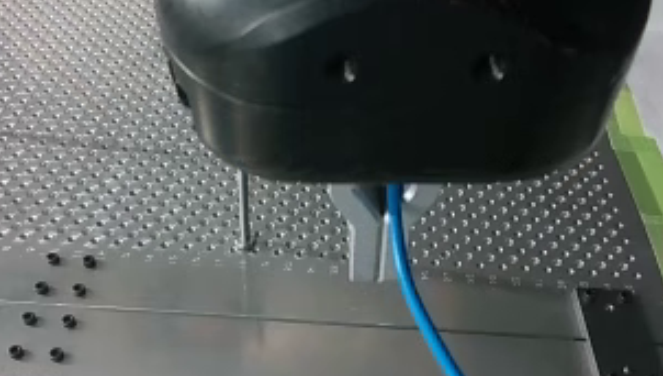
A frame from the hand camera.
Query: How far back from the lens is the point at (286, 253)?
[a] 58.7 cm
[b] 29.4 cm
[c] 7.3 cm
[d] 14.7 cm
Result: [a]
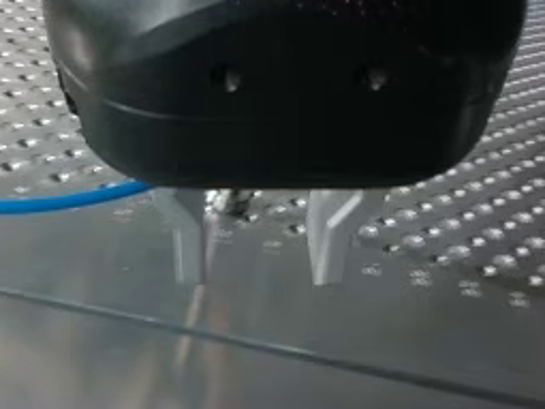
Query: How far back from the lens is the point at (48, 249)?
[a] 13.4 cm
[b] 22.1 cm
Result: [b]
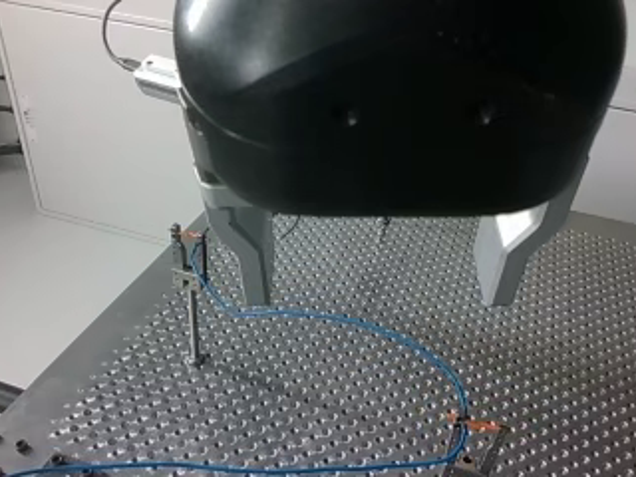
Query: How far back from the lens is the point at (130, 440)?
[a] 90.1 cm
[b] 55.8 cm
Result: [b]
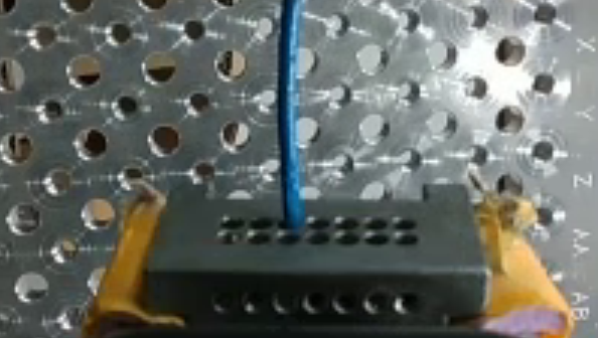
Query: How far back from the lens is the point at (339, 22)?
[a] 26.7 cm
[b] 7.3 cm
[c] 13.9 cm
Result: [a]
